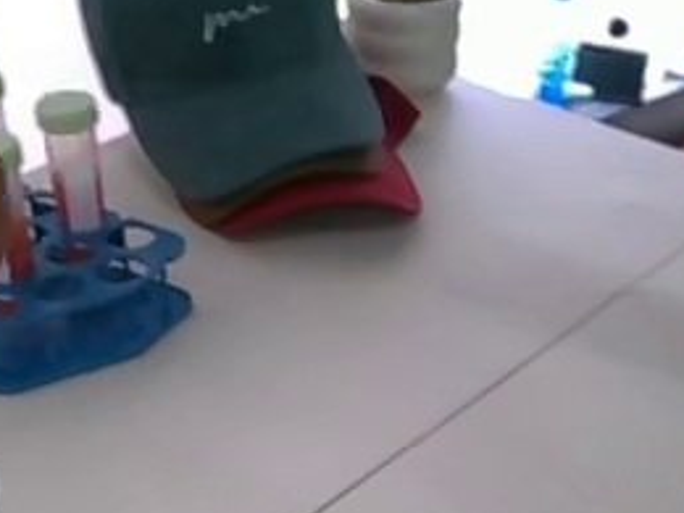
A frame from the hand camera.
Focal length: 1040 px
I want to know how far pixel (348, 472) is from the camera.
498 mm
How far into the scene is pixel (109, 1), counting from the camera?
720 mm
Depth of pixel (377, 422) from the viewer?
533 mm
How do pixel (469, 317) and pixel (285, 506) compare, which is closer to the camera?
pixel (285, 506)
